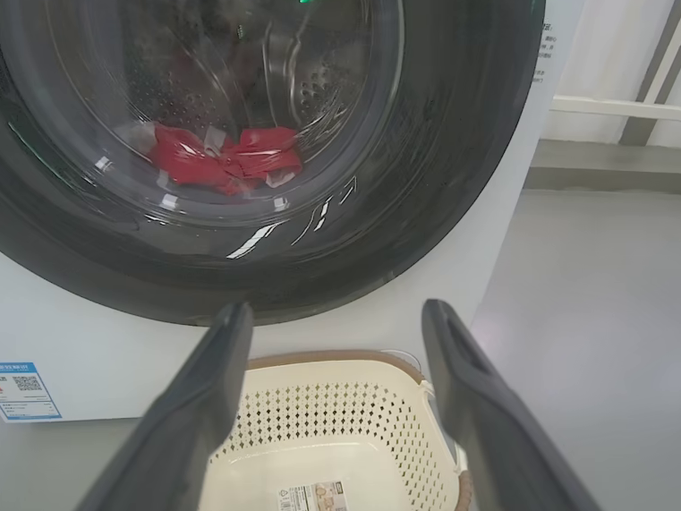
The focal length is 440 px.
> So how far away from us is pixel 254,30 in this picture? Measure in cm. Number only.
40.6
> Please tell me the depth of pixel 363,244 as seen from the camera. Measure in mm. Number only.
406
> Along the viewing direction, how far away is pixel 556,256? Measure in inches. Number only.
41.2
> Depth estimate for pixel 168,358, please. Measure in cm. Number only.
50.9
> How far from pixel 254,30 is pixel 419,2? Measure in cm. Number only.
16.5
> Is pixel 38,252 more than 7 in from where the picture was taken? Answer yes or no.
yes
